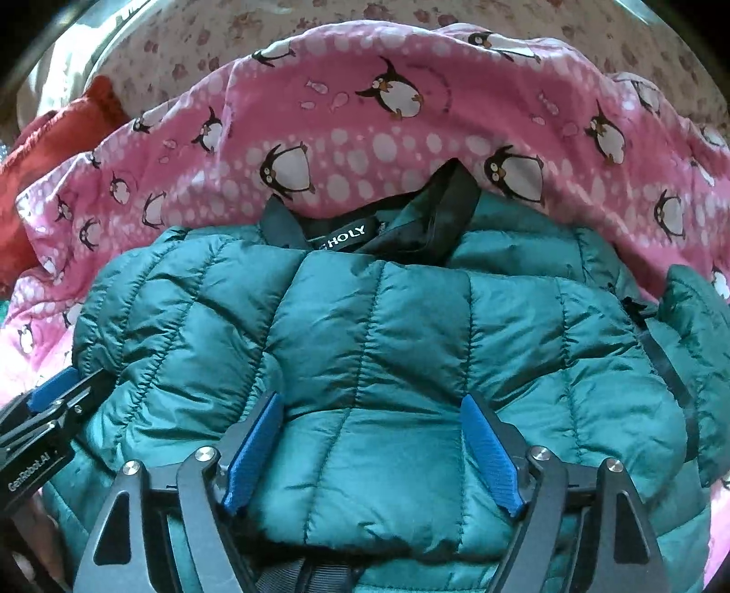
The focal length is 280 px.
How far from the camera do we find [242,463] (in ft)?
0.23

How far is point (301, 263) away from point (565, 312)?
136 mm

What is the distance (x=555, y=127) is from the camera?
0.14 meters

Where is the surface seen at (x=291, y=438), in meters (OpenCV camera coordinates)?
(-0.030, 0.045, 0.102)

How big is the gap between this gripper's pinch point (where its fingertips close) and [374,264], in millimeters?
66

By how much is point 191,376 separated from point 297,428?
0.176 ft

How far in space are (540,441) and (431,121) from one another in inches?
8.52

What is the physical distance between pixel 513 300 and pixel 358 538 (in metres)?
0.12

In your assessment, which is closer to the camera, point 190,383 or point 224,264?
point 190,383

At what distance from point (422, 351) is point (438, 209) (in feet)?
0.33

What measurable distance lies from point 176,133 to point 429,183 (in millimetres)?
275

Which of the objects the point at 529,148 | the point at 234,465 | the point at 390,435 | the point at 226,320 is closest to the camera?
the point at 234,465

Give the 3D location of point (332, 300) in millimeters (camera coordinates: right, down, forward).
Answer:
(-16, -10, 126)

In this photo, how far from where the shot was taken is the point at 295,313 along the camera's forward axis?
0.13m

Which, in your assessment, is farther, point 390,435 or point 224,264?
point 224,264

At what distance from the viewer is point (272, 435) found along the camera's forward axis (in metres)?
0.10

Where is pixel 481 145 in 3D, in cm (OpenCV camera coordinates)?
(8.6, -13.5, 17.0)

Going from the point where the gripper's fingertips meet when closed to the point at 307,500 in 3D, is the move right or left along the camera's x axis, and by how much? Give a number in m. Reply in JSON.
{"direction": "left", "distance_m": 0.021}

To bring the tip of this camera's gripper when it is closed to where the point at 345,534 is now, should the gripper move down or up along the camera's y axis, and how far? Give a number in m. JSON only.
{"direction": "down", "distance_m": 0.030}

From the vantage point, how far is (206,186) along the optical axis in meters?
0.22

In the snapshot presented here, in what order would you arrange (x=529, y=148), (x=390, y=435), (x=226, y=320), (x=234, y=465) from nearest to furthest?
(x=234, y=465) < (x=390, y=435) < (x=226, y=320) < (x=529, y=148)

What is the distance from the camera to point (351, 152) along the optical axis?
0.19 meters

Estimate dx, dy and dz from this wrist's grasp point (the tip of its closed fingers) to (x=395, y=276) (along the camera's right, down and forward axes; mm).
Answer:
(12, -59, 2)

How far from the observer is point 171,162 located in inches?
8.57

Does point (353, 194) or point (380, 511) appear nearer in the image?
point (380, 511)

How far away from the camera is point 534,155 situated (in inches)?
6.34

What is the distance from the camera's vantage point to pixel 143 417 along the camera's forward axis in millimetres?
96
